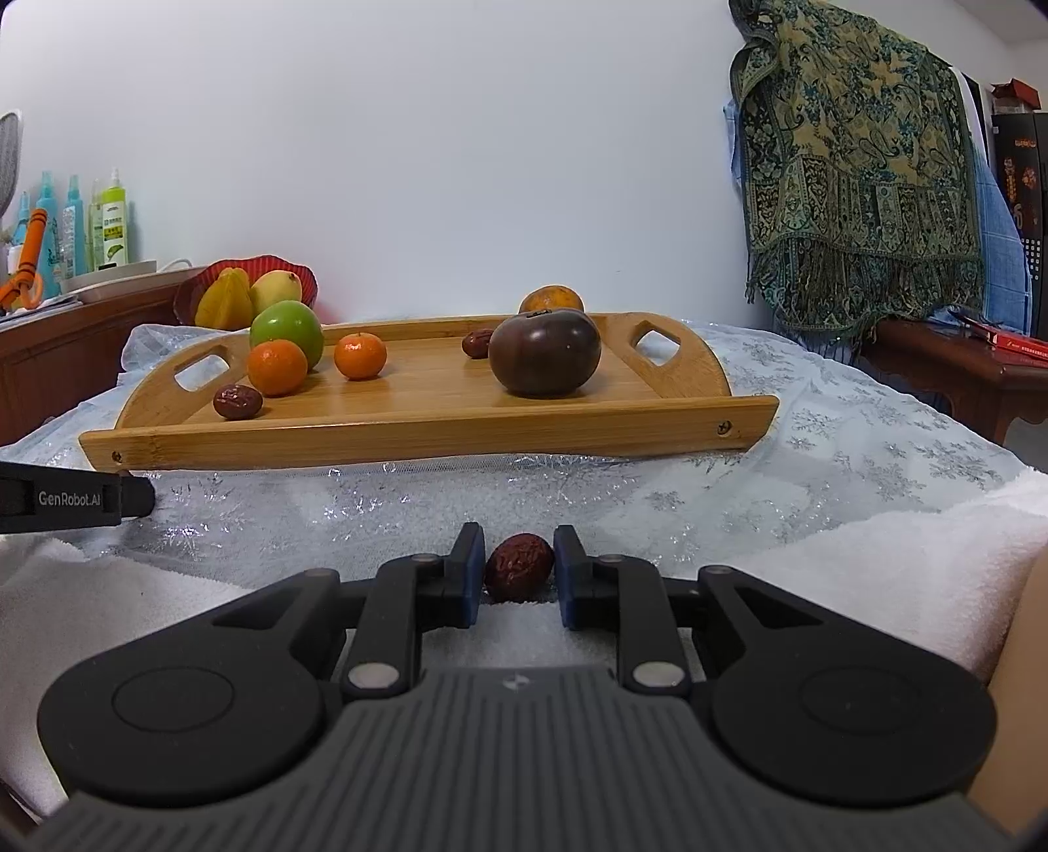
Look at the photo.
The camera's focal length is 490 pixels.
The dark purple fruit at [540, 353] less wide than 5 cm?

No

Out of the wooden tray and the dark purple fruit at [540, 353], which one is the farther away? Use a full sentence.

Checking the wooden tray against the dark purple fruit at [540, 353], the farther from the camera turns out to be the dark purple fruit.

